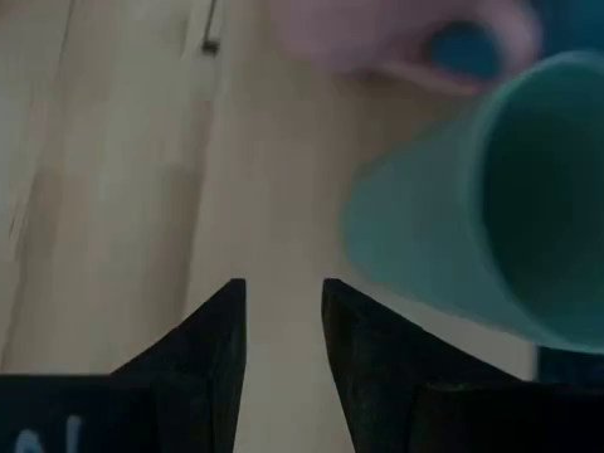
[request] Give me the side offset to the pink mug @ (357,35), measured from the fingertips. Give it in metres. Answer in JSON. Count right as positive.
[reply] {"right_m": 0.032}
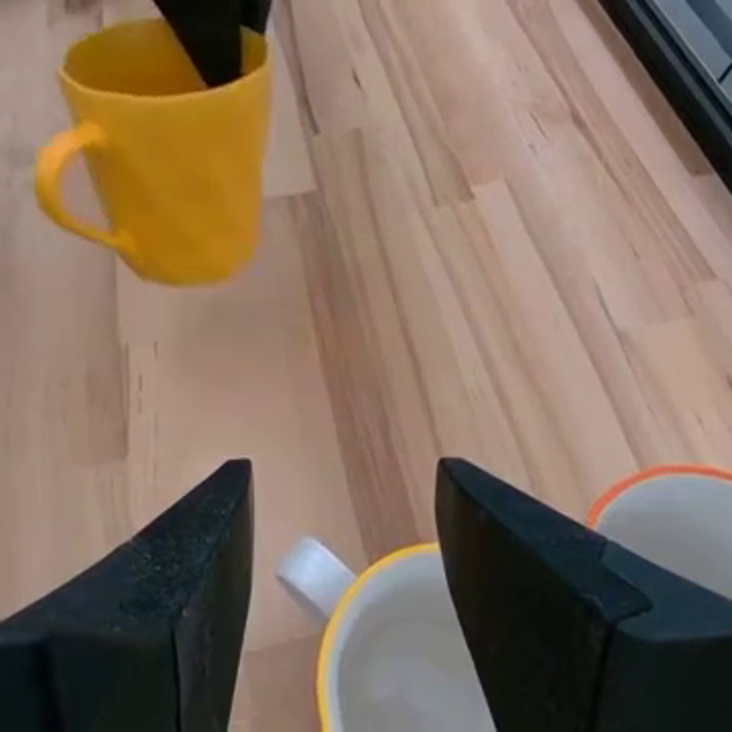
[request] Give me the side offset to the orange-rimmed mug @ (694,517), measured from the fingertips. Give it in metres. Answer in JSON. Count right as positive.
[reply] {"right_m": 0.133}
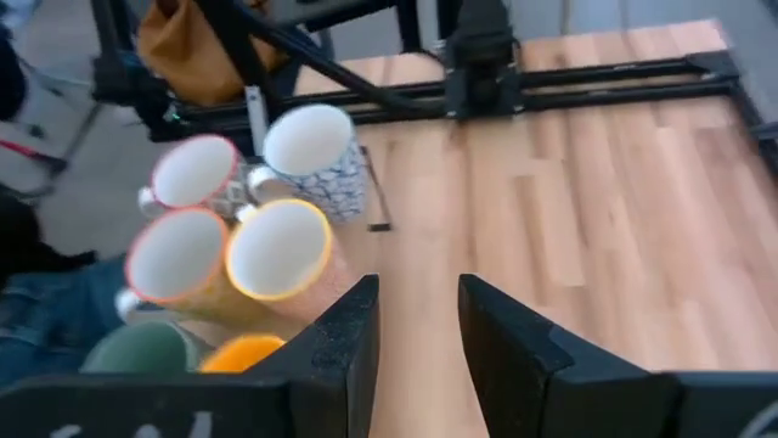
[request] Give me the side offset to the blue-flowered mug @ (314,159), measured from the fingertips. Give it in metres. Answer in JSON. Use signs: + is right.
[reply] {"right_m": -0.073}
